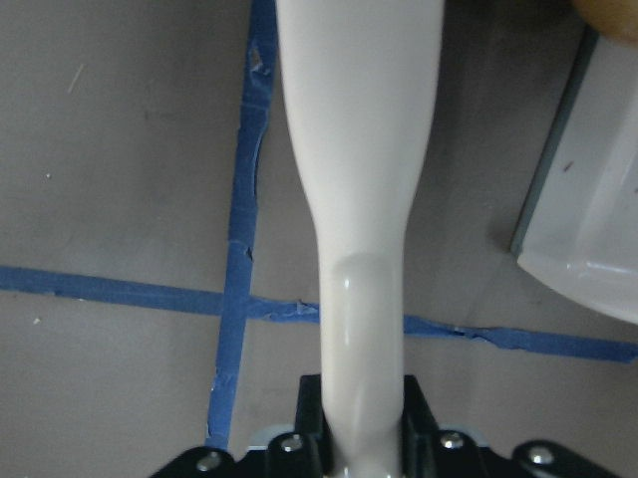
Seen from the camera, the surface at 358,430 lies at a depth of 5 inches.
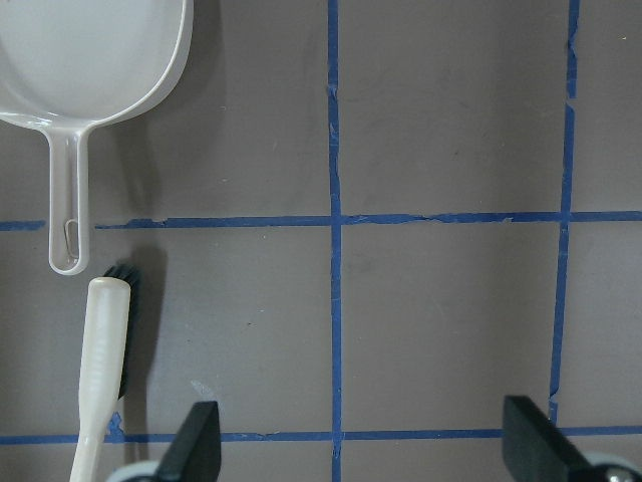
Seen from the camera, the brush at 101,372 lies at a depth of 18 inches.
